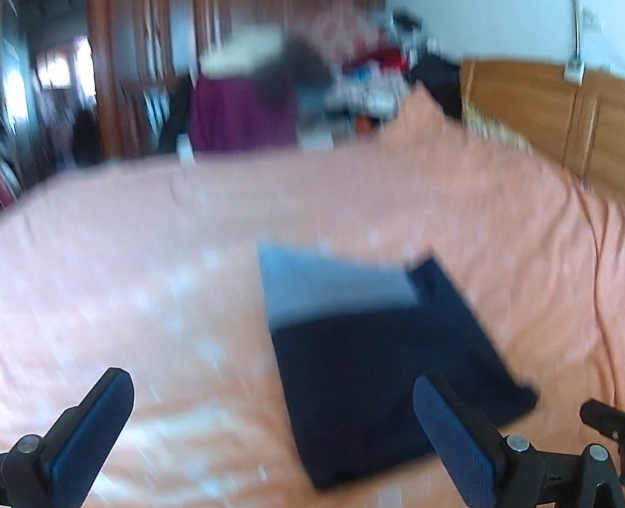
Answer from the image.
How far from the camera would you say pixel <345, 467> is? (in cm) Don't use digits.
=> Twenty-four centimetres
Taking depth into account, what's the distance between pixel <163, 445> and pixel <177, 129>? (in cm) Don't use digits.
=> One hundred sixty-one centimetres
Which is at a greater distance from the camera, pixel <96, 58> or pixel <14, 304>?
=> Pixel <96, 58>
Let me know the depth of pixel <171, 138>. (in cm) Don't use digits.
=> One hundred fifty-three centimetres
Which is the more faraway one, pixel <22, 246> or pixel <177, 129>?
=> Pixel <177, 129>
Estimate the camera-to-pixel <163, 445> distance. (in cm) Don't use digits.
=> Twenty-five centimetres
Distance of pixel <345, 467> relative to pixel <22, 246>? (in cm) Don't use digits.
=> Eighty-five centimetres
